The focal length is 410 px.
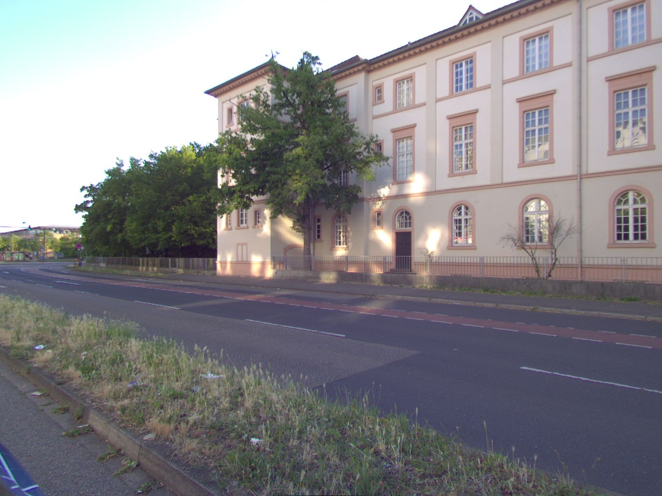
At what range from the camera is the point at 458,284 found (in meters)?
17.1

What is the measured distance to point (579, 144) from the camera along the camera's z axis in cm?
1796

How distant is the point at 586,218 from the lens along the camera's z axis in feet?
58.3

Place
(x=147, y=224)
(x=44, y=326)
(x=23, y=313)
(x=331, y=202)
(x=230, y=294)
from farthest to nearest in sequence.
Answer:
1. (x=147, y=224)
2. (x=331, y=202)
3. (x=230, y=294)
4. (x=23, y=313)
5. (x=44, y=326)

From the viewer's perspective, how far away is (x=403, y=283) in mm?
18861

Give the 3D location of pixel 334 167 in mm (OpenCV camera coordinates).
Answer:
(183, -4413, 23138)

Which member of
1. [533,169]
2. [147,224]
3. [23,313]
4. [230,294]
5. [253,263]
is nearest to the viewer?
[23,313]

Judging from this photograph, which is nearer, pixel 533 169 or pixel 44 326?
pixel 44 326

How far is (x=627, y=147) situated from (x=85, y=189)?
157ft

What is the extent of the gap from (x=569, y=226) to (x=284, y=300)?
42.2 ft

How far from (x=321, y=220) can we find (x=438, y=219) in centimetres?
819

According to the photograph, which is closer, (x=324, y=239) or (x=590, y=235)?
(x=590, y=235)

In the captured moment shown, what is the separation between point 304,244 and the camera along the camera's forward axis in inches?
1074

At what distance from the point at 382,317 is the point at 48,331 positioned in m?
6.89

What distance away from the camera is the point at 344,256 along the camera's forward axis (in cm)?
2614

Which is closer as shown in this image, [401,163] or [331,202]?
[331,202]

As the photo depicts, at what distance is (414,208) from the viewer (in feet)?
76.6

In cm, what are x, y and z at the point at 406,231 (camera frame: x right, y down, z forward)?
(433, -90, 2361)

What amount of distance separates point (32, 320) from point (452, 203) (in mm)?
18854

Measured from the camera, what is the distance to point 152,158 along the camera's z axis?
3535 cm

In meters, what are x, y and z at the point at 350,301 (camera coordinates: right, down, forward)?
(0.69, 1.87, 14.76)

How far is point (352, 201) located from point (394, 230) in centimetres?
302

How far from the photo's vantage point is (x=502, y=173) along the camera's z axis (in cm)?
2016
